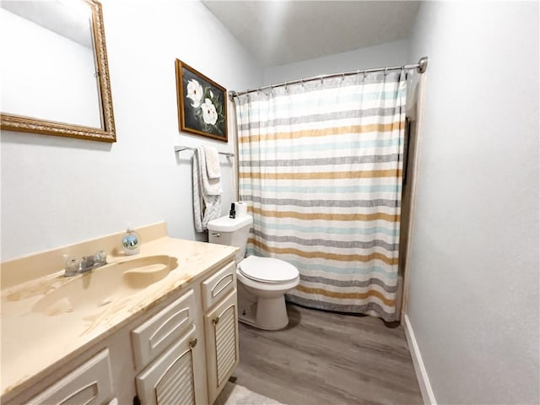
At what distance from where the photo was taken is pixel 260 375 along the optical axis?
1246 millimetres

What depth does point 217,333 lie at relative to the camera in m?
0.95

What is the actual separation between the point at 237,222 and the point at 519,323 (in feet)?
4.37

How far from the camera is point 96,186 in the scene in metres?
0.95

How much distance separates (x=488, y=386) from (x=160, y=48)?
2.01m

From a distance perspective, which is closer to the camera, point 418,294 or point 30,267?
point 30,267

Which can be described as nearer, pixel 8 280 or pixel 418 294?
pixel 8 280

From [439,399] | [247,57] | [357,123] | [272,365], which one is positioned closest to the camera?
[439,399]

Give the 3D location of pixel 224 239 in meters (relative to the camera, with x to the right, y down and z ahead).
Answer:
(-0.33, 0.26, 1.51)

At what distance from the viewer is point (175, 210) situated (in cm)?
137

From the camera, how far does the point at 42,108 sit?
0.77 m

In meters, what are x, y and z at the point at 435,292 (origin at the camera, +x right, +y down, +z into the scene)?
(0.83, 0.45, 1.06)

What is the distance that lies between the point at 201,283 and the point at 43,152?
0.77 m

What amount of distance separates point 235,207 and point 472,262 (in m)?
1.36

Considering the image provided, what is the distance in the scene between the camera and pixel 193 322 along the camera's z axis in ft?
2.70

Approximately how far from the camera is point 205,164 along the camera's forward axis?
1471mm

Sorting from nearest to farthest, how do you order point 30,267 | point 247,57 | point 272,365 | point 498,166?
point 498,166, point 30,267, point 272,365, point 247,57

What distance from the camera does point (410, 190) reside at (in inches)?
63.9

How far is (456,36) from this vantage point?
920mm

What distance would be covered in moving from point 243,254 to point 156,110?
45.7 inches

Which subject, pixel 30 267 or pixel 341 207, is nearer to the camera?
pixel 30 267

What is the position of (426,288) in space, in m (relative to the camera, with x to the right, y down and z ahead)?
(0.89, 0.49, 1.20)

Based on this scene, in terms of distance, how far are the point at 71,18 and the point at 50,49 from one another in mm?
179
